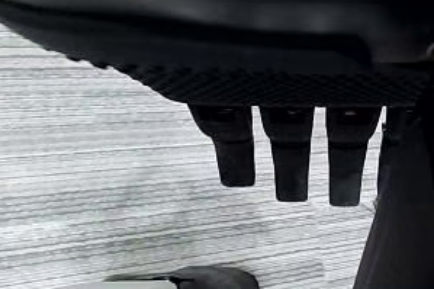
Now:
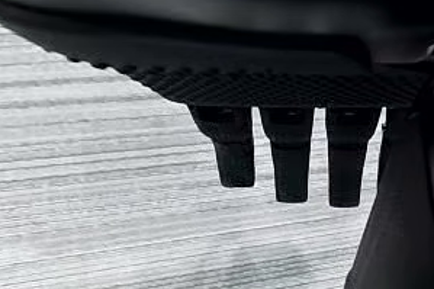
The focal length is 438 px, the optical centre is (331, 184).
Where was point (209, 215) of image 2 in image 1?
[118, 128]
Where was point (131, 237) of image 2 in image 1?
[26, 146]
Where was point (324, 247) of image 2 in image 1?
hidden
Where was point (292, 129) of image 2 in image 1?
on the gripper
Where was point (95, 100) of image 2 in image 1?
out of view
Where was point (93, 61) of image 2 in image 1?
on the gripper
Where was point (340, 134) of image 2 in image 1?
on the gripper
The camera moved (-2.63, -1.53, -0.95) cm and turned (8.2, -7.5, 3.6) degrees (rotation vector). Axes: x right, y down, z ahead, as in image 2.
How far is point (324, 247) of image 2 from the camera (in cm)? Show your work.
Match in image 1: hidden, so can't triangulate
Estimated depth ≈ 57.5 cm
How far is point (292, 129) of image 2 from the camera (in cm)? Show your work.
Match in image 1: it moves with the camera, so can't triangulate
Estimated depth ≈ 16.2 cm
